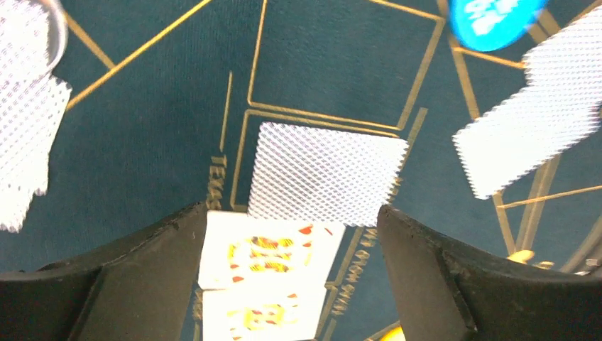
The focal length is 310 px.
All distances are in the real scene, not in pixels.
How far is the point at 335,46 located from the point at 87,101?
119 millimetres

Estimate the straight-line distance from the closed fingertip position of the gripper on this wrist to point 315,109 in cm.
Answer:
5.5

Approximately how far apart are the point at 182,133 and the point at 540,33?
0.656 feet

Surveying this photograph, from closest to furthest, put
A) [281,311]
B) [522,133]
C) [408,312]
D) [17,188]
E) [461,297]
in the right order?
1. [461,297]
2. [408,312]
3. [17,188]
4. [522,133]
5. [281,311]

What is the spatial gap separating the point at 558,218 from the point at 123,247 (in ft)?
1.02

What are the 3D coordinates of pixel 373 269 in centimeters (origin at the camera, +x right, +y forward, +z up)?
(5.9, 23.3, -7.3)

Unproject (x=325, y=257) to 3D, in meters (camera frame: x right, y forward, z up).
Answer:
(0.021, 0.217, -0.059)

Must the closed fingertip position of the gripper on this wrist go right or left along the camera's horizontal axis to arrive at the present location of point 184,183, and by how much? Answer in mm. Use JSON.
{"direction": "left", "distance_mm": 58}

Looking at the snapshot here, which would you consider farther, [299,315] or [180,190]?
[299,315]

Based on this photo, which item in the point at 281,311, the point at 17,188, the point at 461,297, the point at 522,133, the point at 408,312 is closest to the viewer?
the point at 461,297

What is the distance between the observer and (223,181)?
17.2 cm

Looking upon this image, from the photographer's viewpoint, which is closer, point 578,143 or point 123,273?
point 123,273

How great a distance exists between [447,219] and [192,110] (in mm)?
188

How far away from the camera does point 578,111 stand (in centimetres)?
19.7

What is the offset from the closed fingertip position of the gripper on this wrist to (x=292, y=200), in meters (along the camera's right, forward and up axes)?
(0.001, 0.038, 0.001)

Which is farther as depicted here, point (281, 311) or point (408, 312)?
point (281, 311)

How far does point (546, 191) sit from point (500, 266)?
0.682 ft

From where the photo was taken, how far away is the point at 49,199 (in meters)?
0.16

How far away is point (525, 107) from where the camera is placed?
0.19m

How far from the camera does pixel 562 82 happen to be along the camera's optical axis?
0.18 m

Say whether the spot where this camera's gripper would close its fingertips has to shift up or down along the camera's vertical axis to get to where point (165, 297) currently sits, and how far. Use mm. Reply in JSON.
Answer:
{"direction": "down", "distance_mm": 24}

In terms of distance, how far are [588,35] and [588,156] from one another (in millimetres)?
94

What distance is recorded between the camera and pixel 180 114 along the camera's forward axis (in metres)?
0.15

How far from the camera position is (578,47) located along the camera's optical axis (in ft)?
0.57

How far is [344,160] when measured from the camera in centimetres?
18.1

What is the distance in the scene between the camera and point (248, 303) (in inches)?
8.83

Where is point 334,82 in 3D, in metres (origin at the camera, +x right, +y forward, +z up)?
(0.020, 0.158, 0.047)
